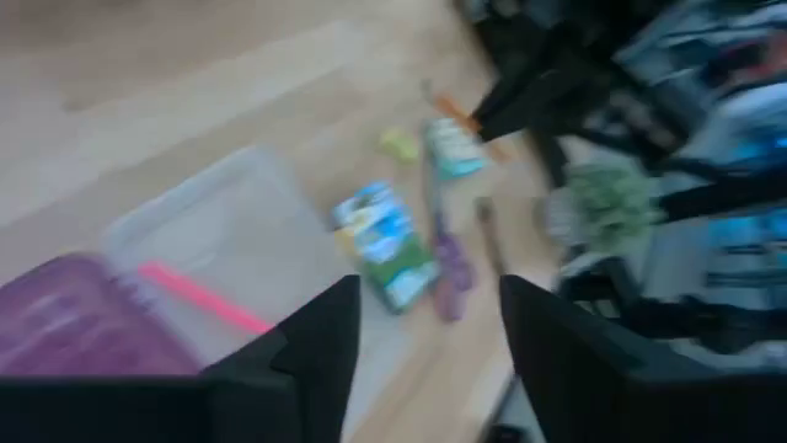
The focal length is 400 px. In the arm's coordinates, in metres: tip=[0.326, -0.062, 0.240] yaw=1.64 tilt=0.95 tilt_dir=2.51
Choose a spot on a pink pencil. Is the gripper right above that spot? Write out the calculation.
Pink pencil: pixel (205, 299)
Where the gripper would land: (184, 332)
Offset right in the image: about 0.010 m
Offset up in the image: about 0.024 m
Image right, in the arm's axes = (cos(yaw), sin(yaw)) = (cos(1.64), sin(1.64)) = (-0.069, 0.998)
Image up, in the arm's axes = (-sin(yaw), cos(yaw)) = (-0.998, -0.069)
Move = offset right * image right + offset up * image up = 0.010 * (-0.069, 0.998) + 0.024 * (-0.998, -0.069) = (-0.025, 0.008) m
New position = tip + move = (0.326, -0.062) + (-0.025, 0.008) = (0.301, -0.054) m
Distance to move = sqrt((-0.025)^2 + 0.008^2) = 0.026 m
Lined up (within 0.02 m)? 0.026 >= 0.02, so no
